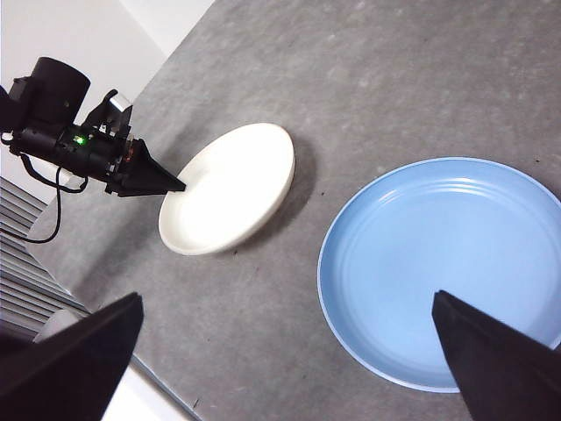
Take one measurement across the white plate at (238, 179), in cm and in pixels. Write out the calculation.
Actual span ≈ 19.4 cm
Edges: (167, 247), (289, 135)
Span in the image = √((289 - 167)² + (247 - 135)²) = 166 px
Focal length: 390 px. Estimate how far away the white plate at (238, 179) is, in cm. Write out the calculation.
Distance from the camera = focal length × actual span / span in the image = 390 × 19.4 / 166 = 45.6 cm
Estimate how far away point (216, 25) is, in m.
0.806
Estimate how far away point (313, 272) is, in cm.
39.1
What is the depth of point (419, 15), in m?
0.520
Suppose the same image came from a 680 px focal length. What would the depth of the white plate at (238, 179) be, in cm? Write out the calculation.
Distance from the camera = focal length × actual span / span in the image = 680 × 19.4 / 166 = 79.5 cm
